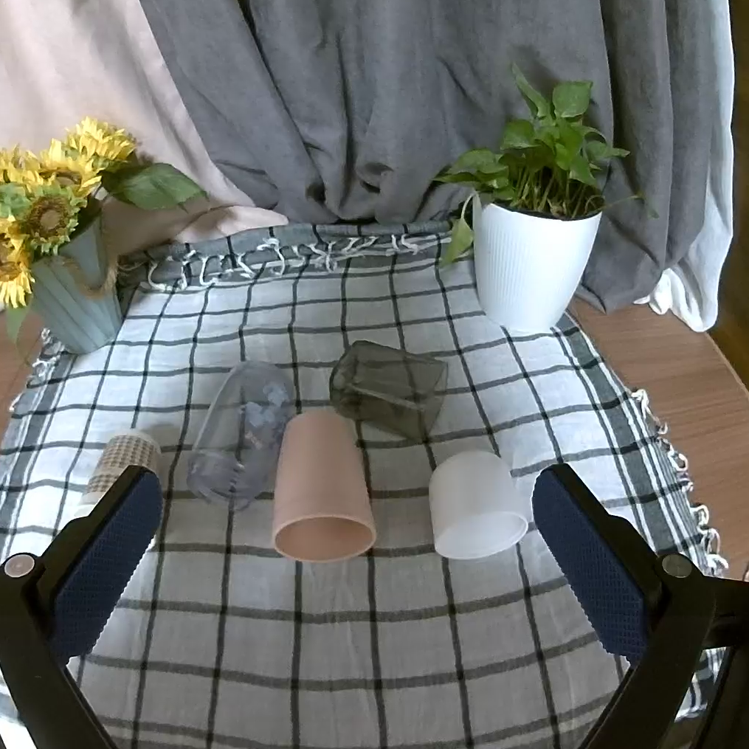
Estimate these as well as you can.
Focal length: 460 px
The arm nudges the pink cup at column 322, row 499 directly toward the white cup at column 477, row 512. In which image direction does the pink cup at column 322, row 499 move, right or left?
Right

Going to the white cup at column 477, row 512 after the pink cup at column 322, row 499, would the gripper head left or right?
Right

